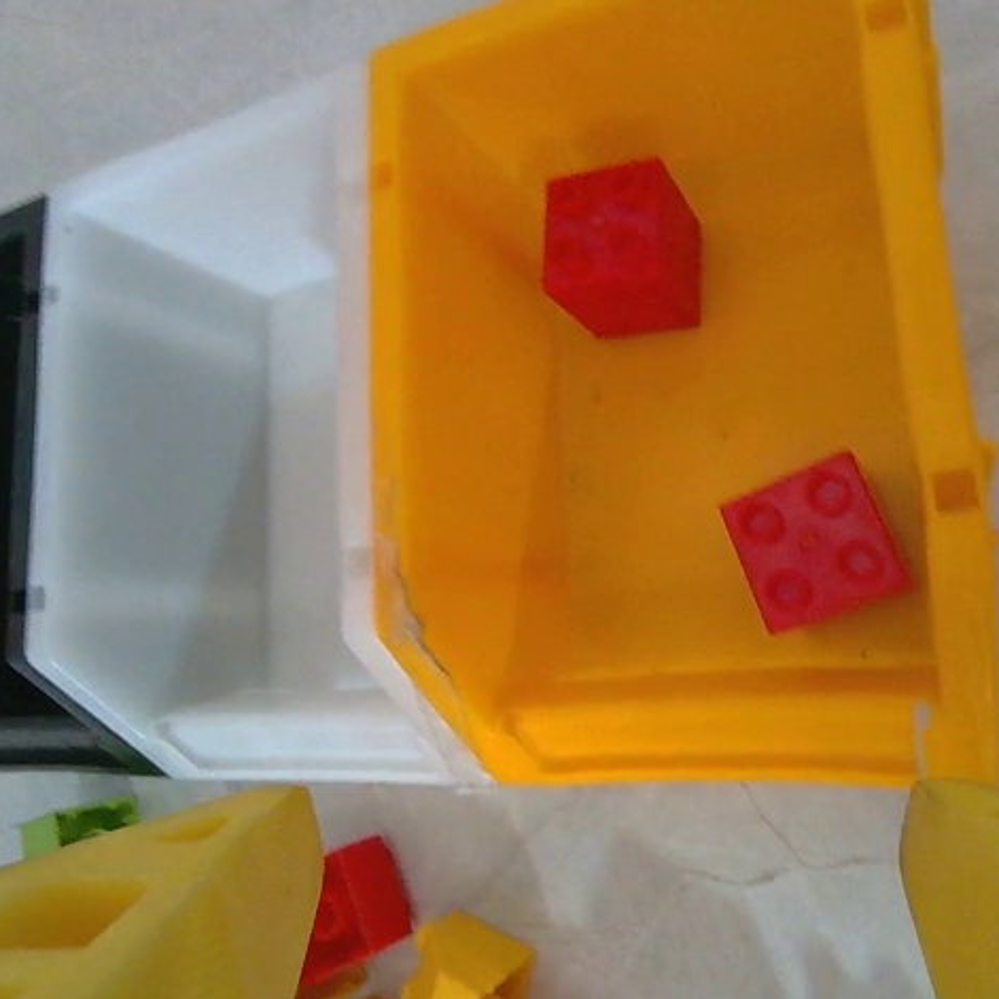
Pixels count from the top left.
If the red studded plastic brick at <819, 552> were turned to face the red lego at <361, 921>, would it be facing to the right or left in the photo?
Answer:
left
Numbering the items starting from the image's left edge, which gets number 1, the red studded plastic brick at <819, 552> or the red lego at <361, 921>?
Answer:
the red lego
